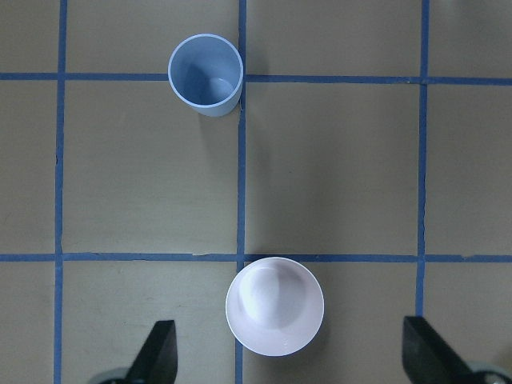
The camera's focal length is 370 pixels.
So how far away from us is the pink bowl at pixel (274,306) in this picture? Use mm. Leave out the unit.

492

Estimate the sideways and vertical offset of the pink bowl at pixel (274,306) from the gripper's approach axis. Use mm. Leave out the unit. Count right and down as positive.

[7, 129]

